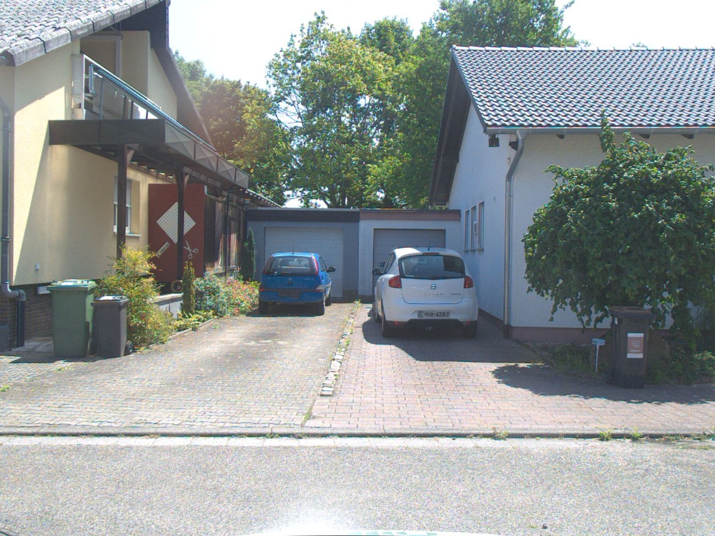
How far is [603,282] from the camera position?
9194mm

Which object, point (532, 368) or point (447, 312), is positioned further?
point (447, 312)

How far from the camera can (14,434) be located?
615 centimetres

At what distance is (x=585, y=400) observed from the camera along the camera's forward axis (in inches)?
314

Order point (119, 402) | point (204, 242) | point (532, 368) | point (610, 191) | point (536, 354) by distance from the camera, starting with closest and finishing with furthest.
point (119, 402), point (610, 191), point (532, 368), point (536, 354), point (204, 242)

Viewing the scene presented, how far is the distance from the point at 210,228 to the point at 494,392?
10.8m

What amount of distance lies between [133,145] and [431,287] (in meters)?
5.59

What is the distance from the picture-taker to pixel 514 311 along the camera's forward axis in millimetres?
13037

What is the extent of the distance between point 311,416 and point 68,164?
26.0ft

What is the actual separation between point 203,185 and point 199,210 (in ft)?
1.93

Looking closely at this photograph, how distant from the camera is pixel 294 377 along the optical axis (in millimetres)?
9225

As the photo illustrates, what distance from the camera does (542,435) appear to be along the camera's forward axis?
21.5ft

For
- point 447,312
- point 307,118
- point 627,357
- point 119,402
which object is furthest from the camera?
point 307,118

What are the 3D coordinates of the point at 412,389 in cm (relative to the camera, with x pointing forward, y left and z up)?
(853, -65, -137)

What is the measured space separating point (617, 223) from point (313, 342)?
223 inches

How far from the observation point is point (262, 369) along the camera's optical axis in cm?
974

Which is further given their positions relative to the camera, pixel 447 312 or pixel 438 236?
pixel 438 236

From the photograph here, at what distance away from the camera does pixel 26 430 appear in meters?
6.18

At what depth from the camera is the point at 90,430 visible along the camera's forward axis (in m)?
6.26

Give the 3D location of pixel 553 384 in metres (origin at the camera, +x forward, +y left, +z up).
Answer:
(8.84, -2.39, -1.35)

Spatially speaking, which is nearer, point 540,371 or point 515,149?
point 540,371

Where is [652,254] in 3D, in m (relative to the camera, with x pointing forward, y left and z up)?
(8.82, -3.58, 0.15)

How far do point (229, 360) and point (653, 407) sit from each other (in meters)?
5.65
